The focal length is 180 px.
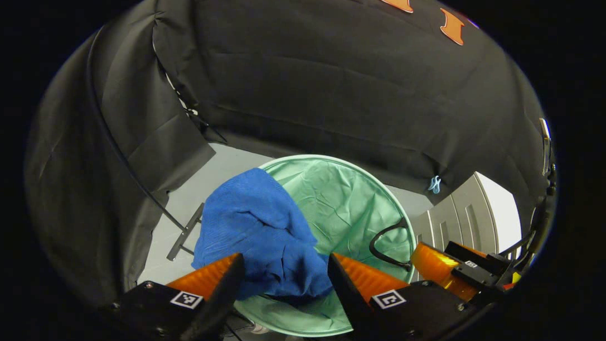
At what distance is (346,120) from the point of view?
733 millimetres

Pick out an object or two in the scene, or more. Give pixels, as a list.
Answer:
- hamper (348,196)
- blue garment (261,235)

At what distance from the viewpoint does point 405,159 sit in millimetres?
787

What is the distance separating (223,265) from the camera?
0.116 m

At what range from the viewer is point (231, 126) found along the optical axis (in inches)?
34.48

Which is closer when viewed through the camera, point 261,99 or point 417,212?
point 261,99

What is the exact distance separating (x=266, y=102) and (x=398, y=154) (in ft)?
2.229

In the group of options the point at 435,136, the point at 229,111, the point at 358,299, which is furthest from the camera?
the point at 229,111

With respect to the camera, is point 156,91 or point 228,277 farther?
point 156,91

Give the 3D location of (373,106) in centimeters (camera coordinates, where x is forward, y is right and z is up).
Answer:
(63.9, 28.6, 29.0)

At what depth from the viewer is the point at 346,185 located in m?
0.437

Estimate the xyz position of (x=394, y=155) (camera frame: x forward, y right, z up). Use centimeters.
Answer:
(79.8, 45.2, 8.4)

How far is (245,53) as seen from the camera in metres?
0.520

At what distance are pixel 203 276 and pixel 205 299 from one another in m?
0.031

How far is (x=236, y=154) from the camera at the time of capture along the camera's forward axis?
3.160 feet

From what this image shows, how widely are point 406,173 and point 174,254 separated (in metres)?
1.228

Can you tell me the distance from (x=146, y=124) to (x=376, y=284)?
35.63 inches

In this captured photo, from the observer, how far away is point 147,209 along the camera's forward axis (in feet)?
1.862
